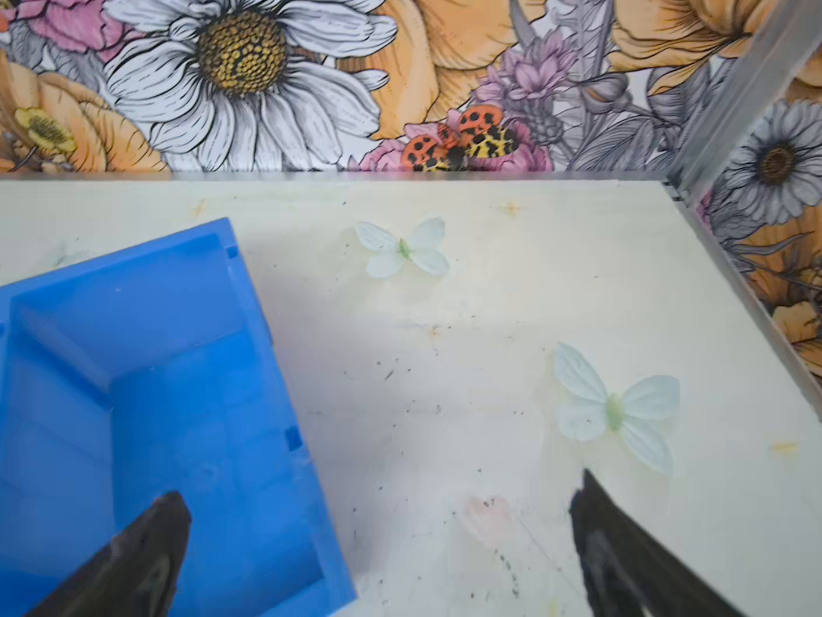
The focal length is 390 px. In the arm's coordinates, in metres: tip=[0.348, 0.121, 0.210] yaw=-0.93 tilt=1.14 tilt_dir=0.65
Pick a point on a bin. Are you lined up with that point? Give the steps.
Bin: pixel (171, 390)
Spot straight below the gripper: (382, 578)
Offset right in the image ≈ -0.176 m
Offset up in the image ≈ 0.122 m
Image right, in the arm's axes = (cos(yaw), sin(yaw)) = (cos(-0.93), sin(-0.93)) = (0.598, -0.802)
Image up, in the arm's axes = (-sin(yaw), cos(yaw)) = (0.802, 0.598)
Move = offset right × image right + offset up × image up = -0.176 × (0.598, -0.802) + 0.122 × (0.802, 0.598) = (-0.007, 0.214) m
Target = tip + move = (0.348, 0.121) + (-0.007, 0.214) = (0.341, 0.335) m
Distance to move = √((-0.007)² + 0.214²) = 0.214 m
Lined up (within 0.02 m)? 0.214 ≥ 0.02, so no
